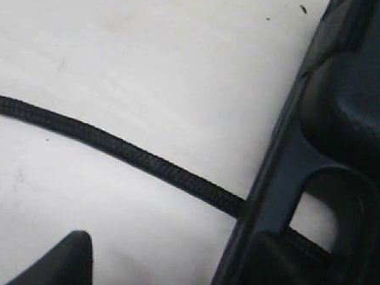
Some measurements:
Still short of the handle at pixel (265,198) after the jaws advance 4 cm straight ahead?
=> no
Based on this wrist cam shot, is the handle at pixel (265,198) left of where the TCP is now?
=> no
